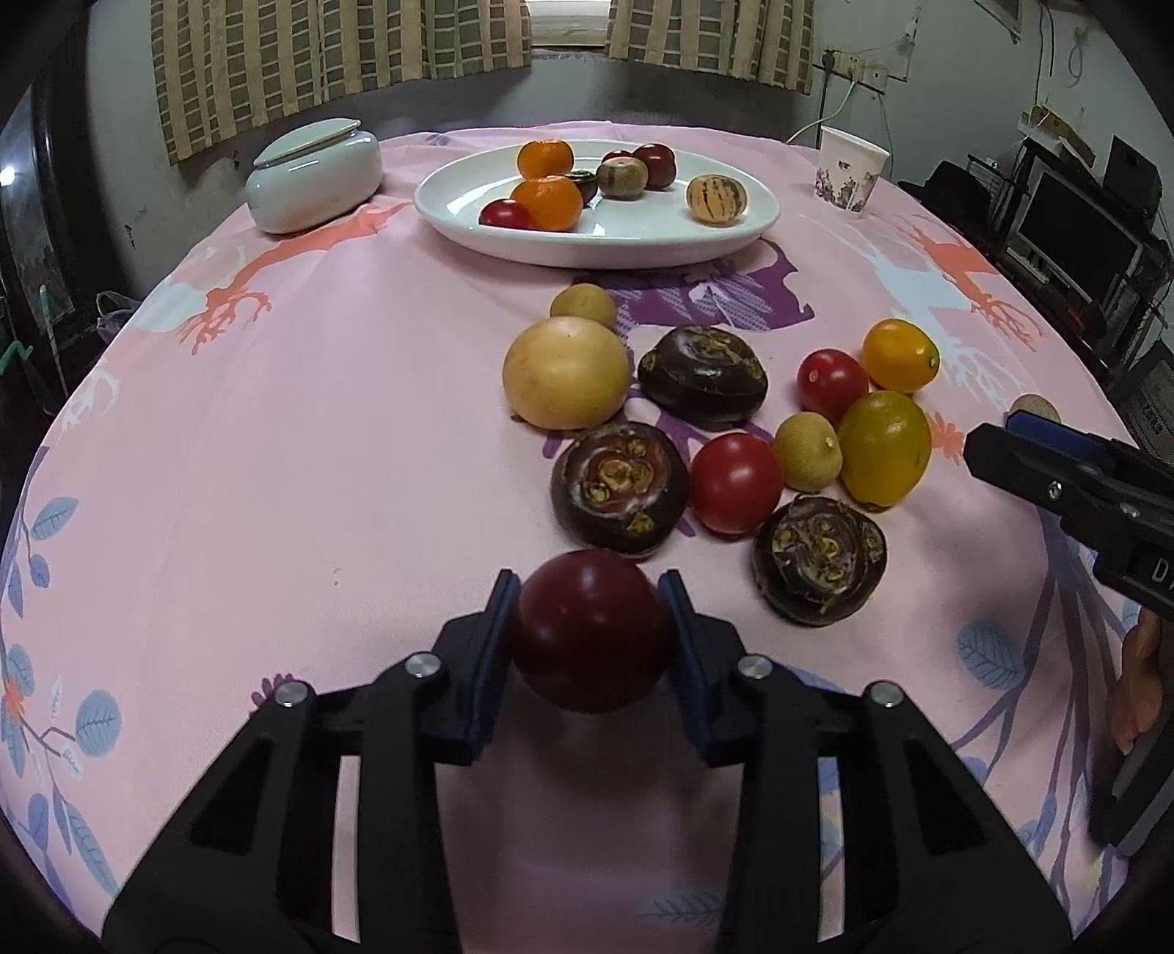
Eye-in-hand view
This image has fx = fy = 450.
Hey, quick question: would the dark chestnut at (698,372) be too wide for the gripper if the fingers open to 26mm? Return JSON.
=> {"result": true}
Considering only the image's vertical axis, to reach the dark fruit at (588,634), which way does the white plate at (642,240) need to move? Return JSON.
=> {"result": "down"}
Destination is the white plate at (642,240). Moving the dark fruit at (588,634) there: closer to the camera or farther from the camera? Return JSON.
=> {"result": "farther"}
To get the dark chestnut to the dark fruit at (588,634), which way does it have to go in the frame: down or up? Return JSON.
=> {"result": "down"}
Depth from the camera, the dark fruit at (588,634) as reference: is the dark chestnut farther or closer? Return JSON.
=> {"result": "farther"}
